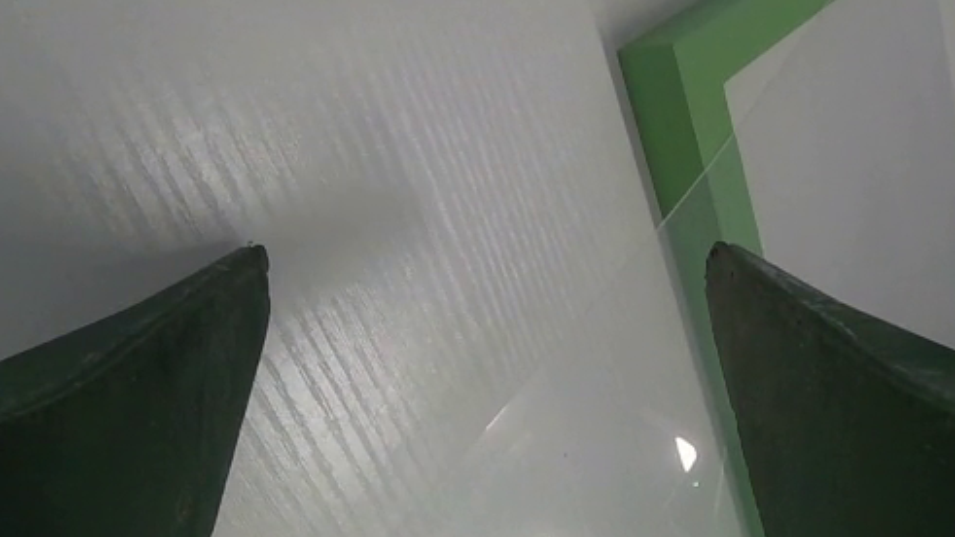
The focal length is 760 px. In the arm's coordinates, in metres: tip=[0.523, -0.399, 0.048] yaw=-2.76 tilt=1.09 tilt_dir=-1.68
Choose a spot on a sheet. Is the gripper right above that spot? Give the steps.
Sheet: pixel (642, 477)
Going straight down, the gripper lands at: (421, 253)
Error right in the image ~ 0.082 m
Error up in the image ~ -0.070 m
Image right, in the arm's axes = (cos(yaw), sin(yaw)) = (cos(-2.76), sin(-2.76)) = (-0.928, -0.372)
Image up, in the arm's axes = (-sin(yaw), cos(yaw)) = (0.372, -0.928)
Move = error right * image right + error up * image up = 0.082 * (-0.928, -0.372) + (-0.070) * (0.372, -0.928) = (-0.102, 0.034) m
Goal = tip + move = (0.523, -0.399) + (-0.102, 0.034) = (0.421, -0.365) m
Length of the move = sqrt((-0.102)**2 + 0.034**2) = 0.108 m
Lined up (within 0.02 m)? 0.108 >= 0.02, so no
